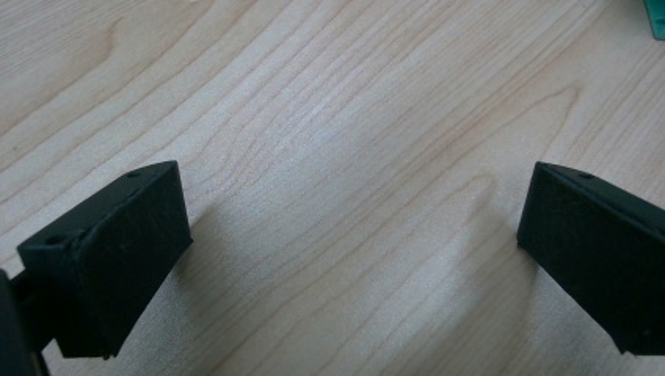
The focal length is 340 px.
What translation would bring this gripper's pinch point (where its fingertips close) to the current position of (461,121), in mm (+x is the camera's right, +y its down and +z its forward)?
(37, -17, 2)

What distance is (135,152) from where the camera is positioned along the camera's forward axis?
10.4 cm

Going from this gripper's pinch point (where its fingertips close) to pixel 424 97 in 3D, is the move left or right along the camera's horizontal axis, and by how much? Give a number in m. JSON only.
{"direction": "right", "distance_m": 0.026}

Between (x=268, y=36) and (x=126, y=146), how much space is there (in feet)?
0.199

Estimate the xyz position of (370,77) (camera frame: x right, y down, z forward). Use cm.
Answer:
(1.3, -3.8, 11.6)

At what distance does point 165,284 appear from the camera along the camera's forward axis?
9.0 centimetres

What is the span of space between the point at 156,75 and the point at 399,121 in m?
0.083

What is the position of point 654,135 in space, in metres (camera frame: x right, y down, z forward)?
(0.103, -0.017, 0.108)

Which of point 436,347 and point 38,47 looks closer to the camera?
point 436,347

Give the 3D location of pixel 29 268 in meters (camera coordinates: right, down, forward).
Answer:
(-0.042, 0.011, 0.047)

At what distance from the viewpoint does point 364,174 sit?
10.2cm

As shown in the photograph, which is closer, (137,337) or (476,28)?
(137,337)

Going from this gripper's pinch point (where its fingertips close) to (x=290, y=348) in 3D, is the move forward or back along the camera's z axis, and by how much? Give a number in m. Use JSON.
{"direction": "back", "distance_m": 0.023}

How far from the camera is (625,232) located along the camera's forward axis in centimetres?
6.1

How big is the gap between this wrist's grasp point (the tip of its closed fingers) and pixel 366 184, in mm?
9

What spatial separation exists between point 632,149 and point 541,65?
40 mm

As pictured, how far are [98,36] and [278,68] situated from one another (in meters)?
0.067

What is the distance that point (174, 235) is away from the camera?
7.5 cm

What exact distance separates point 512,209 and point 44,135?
14.4cm

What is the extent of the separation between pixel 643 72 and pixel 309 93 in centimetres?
11.7

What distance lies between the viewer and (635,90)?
11.5cm

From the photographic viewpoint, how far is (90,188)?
99mm

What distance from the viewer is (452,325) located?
87mm

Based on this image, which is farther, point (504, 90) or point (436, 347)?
point (504, 90)

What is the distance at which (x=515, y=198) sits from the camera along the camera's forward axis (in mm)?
100
